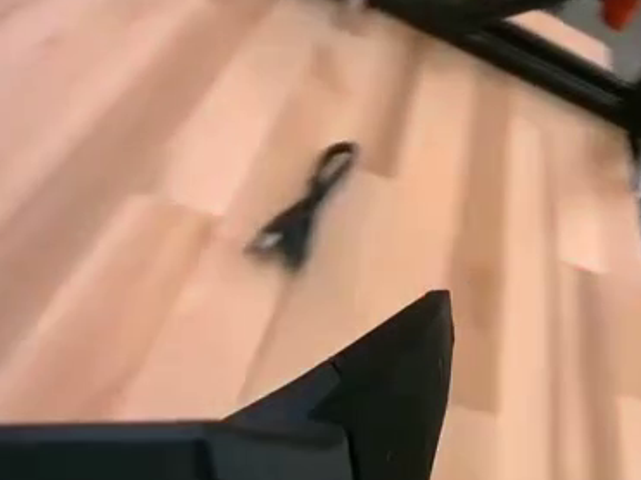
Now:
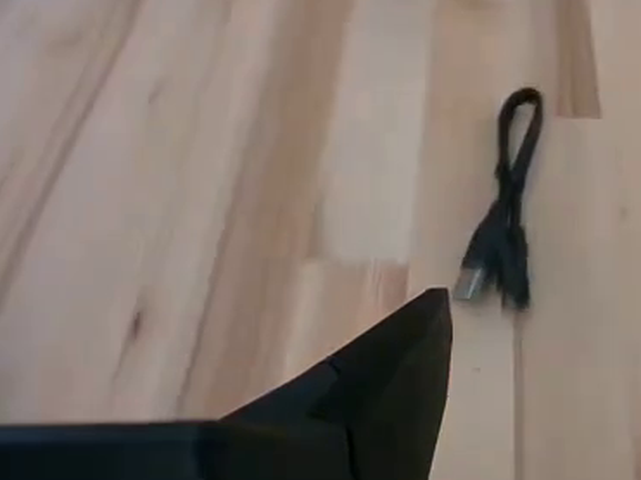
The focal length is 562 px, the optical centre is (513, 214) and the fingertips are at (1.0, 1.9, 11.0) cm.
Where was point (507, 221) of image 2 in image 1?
[305, 214]
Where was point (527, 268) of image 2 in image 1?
[306, 246]
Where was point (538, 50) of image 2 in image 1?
[365, 127]
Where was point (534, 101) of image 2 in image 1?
[351, 153]
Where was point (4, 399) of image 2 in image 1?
out of view
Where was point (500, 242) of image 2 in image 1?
[296, 224]
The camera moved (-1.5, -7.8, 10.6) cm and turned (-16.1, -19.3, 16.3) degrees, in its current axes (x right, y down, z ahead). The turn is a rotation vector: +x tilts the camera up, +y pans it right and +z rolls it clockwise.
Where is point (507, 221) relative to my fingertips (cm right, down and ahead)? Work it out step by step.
In image 1: (305, 214)
Lens distortion: small
With the camera's turn undone = (305, 214) rotated by (16.1, 19.3, -16.3) degrees = (485, 89)
Parallax in y = 89 − 221 = -132 px
Pixels from centre = 89 − 214 = -125 px
Depth = (focal length × move down − pixels from centre × move ahead) ÷ parallax = (562 × (-7.8) − (-125) × 10.6) ÷ (-132) = (-4383.6 − (-1325)) ÷ (-132) = -3058.6 ÷ (-132) = 23.2 cm
Right of the camera = (x − centre x) × depth ÷ focal length = (507 − 513) × 23.2 ÷ 562 = -0.2 cm
Down from the camera = (y − centre y) × depth ÷ focal length = (221 − 214) × 23.2 ÷ 562 = 0.3 cm
Offset = (right, down, depth) − fingertips = (-0.2, 0.3, 23.2) − (1.0, 1.9, 11.0) = (-1.2, -1.6, 12.2) cm
Would the fingertips close on that exact spot? no
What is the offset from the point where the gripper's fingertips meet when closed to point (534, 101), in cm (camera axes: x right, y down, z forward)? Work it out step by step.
In image 1: (351, 153)
Lens distortion: small
With the camera's turn undone = (351, 153) rotated by (16.1, 19.3, -16.3) degrees = (506, 14)
Parallax in y = 14 − 101 = -87 px
Pixels from centre = 14 − 214 = -200 px
Depth = (focal length × move down − pixels from centre × move ahead) ÷ parallax = (562 × (-7.8) − (-200) × 10.6) ÷ (-87) = (-4383.6 − (-2120)) ÷ (-87) = -2263.6 ÷ (-87) = 26.0 cm
Right of the camera = (x − centre x) × depth ÷ focal length = (534 − 513) × 26.0 ÷ 562 = 1.0 cm
Down from the camera = (y − centre y) × depth ÷ focal length = (101 − 214) × 26.0 ÷ 562 = -5.2 cm
Offset = (right, down, depth) − fingertips = (1.0, -5.2, 26.0) − (1.0, 1.9, 11.0) = (0.0, -7.1, 15.0) cm
Would the fingertips close on that exact spot? no
